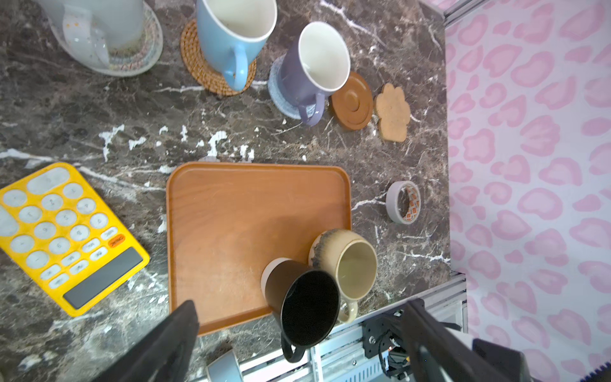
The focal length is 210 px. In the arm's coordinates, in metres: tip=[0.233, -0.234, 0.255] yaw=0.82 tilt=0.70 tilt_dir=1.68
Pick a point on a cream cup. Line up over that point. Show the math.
Cream cup: pixel (354, 261)
Where the gripper would land: (212, 236)
Gap right in the picture ~ 0.215 m
Gap up in the picture ~ -0.050 m
Picture right, in the arm's axes = (cos(yaw), sin(yaw)) = (cos(0.82), sin(0.82)) = (0.682, 0.731)
Picture up, in the arm's axes = (-sin(yaw), cos(yaw)) = (-0.731, 0.682)
Move = gap right * picture right + gap up * picture up = 0.215 * (0.682, 0.731) + (-0.050) * (-0.731, 0.682) = (0.183, 0.123) m
Goal = tip + move = (0.233, -0.234) + (0.183, 0.123) = (0.416, -0.111) m
Distance to move = sqrt(0.183**2 + 0.123**2) = 0.220 m
Lined up already (within 0.02 m)? 0.220 >= 0.02, so no
